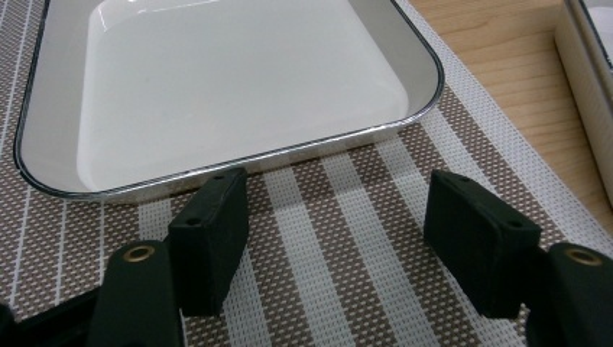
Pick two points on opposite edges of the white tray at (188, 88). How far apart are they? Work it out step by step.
True size ≈ 14.5 cm
Edges: (26, 100), (435, 100)
Size in the image = 435 − 26 = 409 px
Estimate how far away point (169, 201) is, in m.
0.106
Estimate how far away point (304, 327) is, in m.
0.093
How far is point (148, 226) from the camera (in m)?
0.103
